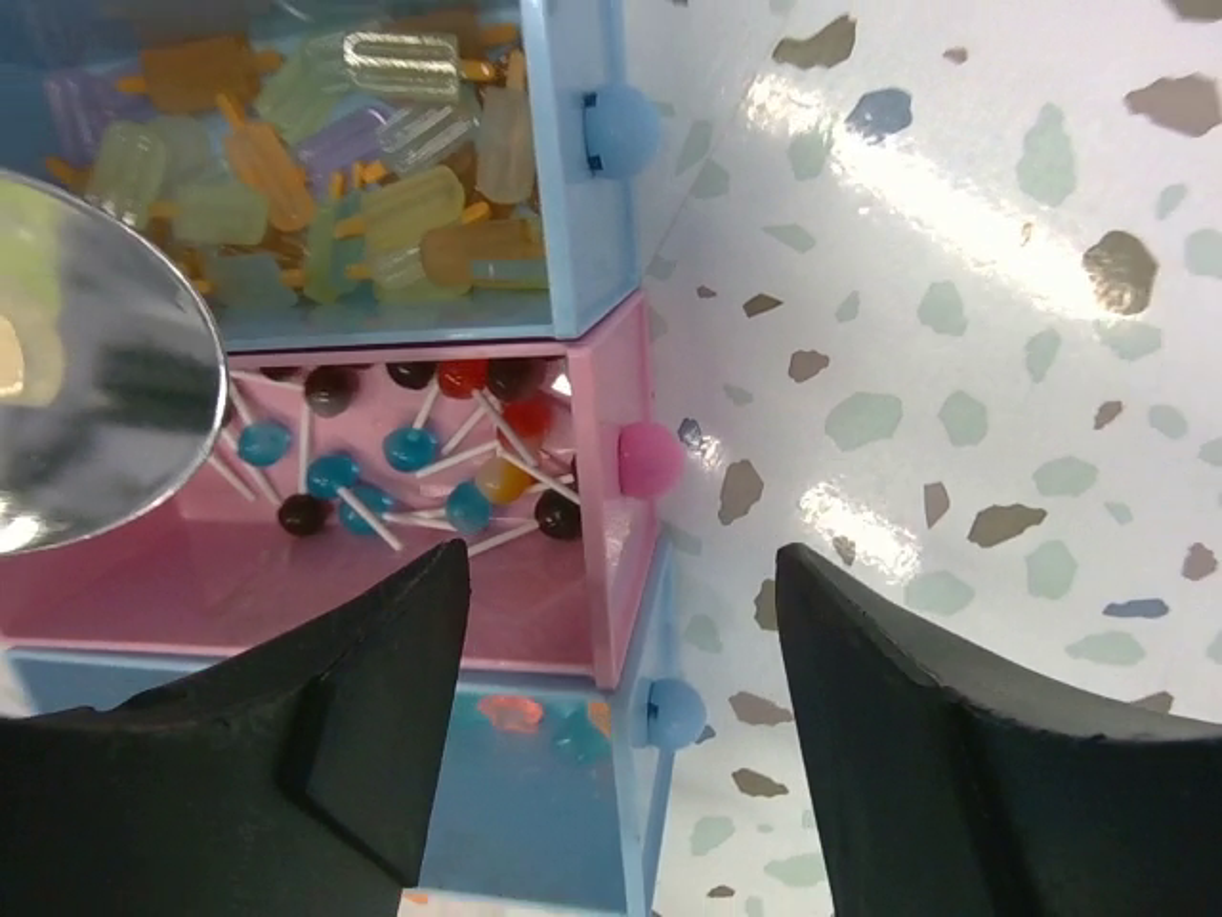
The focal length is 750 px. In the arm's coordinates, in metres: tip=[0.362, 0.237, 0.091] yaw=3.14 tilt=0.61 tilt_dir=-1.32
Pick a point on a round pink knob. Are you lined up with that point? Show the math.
Round pink knob: at (652, 449)
Spot straight below the gripper: (622, 552)
Offset right in the image ~ 0.001 m
Offset up in the image ~ 0.013 m
Image right, in the arm's axes = (cos(yaw), sin(yaw)) = (cos(3.14), sin(3.14)) = (-1.000, 0.002)
Image up, in the arm's axes = (-sin(yaw), cos(yaw)) = (-0.002, -1.000)
Move = offset right * image right + offset up * image up = 0.001 * (-1.000, 0.002) + 0.013 * (-0.002, -1.000) = (-0.001, -0.013) m
New position = tip + move = (0.362, 0.237) + (-0.001, -0.013) = (0.361, 0.224) m
Distance to move = sqrt((-0.001)**2 + (-0.013)**2) = 0.013 m
Lined up (within 0.02 m)? 0.013 < 0.02, so yes
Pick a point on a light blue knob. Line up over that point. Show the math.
Light blue knob: at (621, 119)
Spot straight below the gripper: (622, 552)
Offset right in the image ~ -0.004 m
Offset up in the image ~ 0.085 m
Image right, in the arm's axes = (cos(yaw), sin(yaw)) = (cos(3.14), sin(3.14)) = (-1.000, 0.002)
Image up, in the arm's axes = (-sin(yaw), cos(yaw)) = (-0.002, -1.000)
Move = offset right * image right + offset up * image up = -0.004 * (-1.000, 0.002) + 0.085 * (-0.002, -1.000) = (0.004, -0.085) m
New position = tip + move = (0.362, 0.237) + (0.004, -0.085) = (0.366, 0.152) m
Distance to move = sqrt(0.004**2 + (-0.085)**2) = 0.085 m
Lined up before moving (within 0.02 m)? 0.085 >= 0.02, so no
